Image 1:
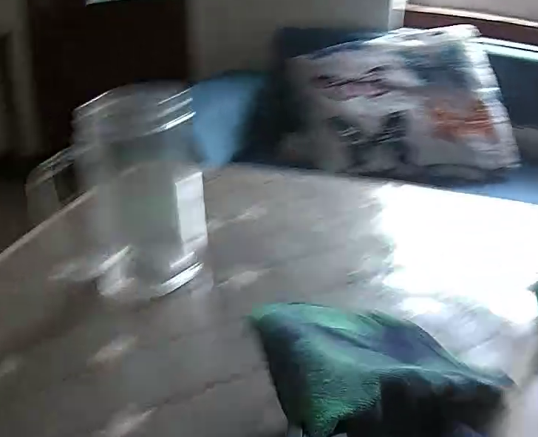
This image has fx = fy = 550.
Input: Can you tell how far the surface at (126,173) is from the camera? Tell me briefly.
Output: 38.5 centimetres or so.
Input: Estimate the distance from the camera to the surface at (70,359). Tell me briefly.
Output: It's about 34.1 centimetres away.
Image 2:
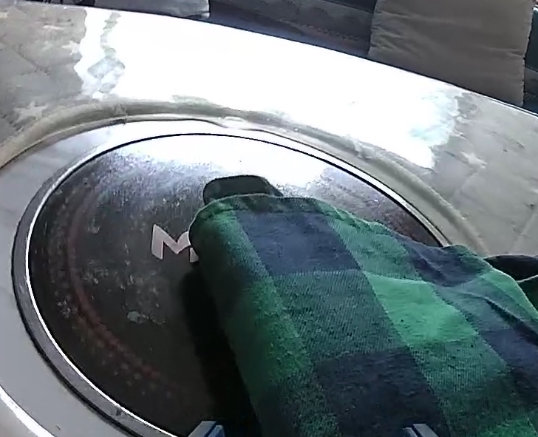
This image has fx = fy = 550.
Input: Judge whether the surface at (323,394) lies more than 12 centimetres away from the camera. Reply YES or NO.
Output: YES
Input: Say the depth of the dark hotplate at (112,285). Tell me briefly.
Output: Its depth is about 23.0 centimetres.
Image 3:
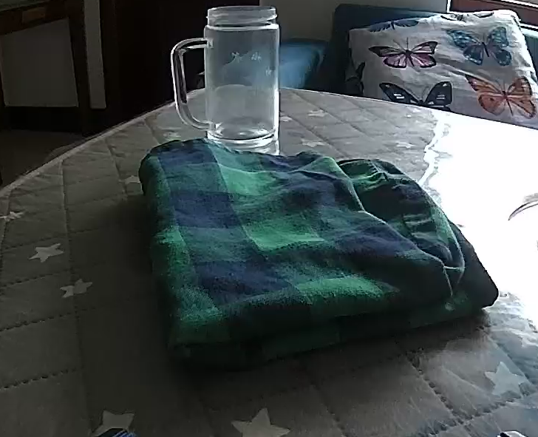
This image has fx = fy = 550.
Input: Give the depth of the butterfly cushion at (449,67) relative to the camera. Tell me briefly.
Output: About 168.0 centimetres.
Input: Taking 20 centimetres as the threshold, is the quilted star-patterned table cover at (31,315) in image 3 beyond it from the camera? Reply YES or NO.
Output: YES
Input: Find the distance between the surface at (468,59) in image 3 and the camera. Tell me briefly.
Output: About 168.4 centimetres from the camera.
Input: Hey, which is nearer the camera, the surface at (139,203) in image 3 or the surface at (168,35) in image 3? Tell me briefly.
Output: Looks like the surface at (139,203) in image 3.
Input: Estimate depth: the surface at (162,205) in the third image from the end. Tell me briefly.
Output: 40.2 centimetres.
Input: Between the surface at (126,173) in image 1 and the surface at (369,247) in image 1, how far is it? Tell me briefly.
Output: Somewhere around 21.7 centimetres.
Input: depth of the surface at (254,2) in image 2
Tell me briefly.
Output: Depth: 175.8 centimetres.
